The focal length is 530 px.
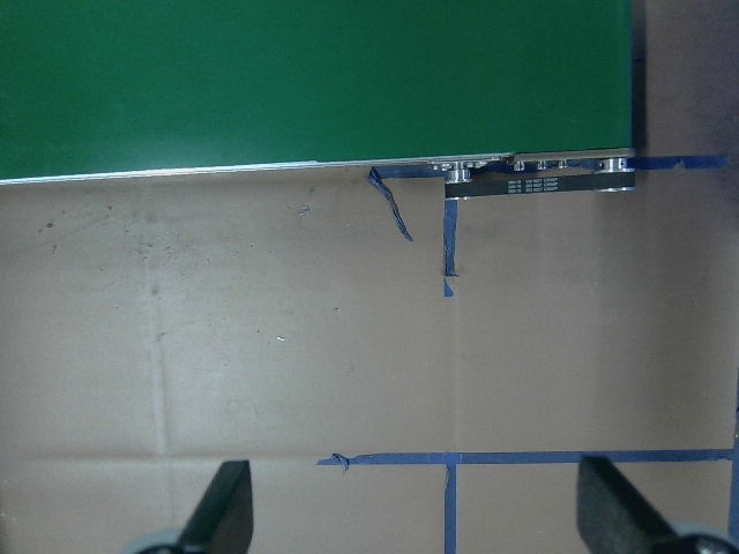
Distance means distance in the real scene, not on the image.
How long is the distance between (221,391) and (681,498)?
40.3cm

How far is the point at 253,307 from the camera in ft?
1.463

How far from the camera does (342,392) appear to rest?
0.452 m

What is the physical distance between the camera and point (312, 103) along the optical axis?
357 millimetres

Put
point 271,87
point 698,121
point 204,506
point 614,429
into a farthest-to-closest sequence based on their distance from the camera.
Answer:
point 614,429, point 698,121, point 271,87, point 204,506

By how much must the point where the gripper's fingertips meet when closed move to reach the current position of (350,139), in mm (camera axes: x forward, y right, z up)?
(198, -28, 150)

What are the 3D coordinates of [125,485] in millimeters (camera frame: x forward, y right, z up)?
(469, -221, -187)

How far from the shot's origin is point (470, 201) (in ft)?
1.406

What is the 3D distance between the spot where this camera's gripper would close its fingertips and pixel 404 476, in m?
0.320

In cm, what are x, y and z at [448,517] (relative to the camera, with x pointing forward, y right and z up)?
(46.1, 6.2, -21.1)

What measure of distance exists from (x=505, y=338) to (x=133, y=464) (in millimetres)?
340

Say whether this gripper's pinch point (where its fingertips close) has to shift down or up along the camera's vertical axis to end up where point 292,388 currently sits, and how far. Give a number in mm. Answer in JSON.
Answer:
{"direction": "down", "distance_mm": 38}

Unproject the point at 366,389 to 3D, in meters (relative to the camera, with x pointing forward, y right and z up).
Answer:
(0.451, -0.008, -0.098)

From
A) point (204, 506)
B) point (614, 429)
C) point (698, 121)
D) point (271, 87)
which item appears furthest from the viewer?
point (614, 429)

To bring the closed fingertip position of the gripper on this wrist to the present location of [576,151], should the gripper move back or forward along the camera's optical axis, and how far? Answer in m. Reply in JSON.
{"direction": "forward", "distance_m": 0.189}

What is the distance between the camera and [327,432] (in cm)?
45.6

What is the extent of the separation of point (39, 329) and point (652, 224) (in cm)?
51.7

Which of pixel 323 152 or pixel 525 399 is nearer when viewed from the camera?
pixel 323 152

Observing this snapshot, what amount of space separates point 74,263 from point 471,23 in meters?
0.365

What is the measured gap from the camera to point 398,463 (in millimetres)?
457

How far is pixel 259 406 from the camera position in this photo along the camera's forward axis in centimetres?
45.6

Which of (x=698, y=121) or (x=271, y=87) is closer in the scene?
(x=271, y=87)

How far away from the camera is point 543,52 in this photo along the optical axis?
13.67 inches

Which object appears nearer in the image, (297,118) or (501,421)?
(297,118)

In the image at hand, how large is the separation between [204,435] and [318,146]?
0.889 ft

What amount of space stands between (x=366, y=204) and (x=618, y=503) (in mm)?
335

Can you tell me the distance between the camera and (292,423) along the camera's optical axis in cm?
45.7
